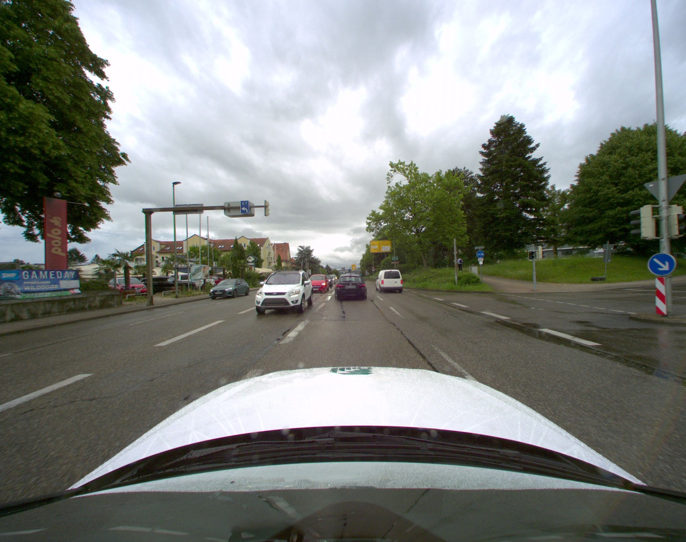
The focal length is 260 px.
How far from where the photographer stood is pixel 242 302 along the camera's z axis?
1494 centimetres

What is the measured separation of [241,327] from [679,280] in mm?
28048

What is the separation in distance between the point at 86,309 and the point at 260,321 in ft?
36.6

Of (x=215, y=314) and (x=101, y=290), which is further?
(x=101, y=290)

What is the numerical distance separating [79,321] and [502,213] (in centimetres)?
4017

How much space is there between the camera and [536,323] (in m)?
7.15

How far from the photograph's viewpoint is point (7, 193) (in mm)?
12238

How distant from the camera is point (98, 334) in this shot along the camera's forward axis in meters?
7.47

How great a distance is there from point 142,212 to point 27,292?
612cm

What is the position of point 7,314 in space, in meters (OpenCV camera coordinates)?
(-13.01, 1.70, 9.81)

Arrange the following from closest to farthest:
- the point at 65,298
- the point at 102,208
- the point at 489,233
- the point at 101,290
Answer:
the point at 65,298, the point at 101,290, the point at 102,208, the point at 489,233

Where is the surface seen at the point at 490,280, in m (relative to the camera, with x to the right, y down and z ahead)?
(12.72, 1.00, 22.82)

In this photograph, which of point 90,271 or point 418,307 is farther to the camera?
point 90,271

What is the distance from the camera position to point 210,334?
6621 mm

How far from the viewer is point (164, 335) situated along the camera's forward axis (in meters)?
6.72

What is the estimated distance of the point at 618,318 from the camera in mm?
7398

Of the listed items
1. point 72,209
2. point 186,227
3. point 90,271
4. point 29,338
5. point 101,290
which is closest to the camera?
point 29,338

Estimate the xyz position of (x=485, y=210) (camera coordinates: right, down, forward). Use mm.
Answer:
(17708, -7526, 32991)

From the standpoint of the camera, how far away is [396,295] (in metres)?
16.9

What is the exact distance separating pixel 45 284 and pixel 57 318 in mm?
1917

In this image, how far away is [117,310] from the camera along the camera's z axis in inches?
509

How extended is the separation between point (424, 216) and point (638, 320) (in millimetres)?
19733

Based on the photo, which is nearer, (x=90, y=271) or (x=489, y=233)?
(x=90, y=271)
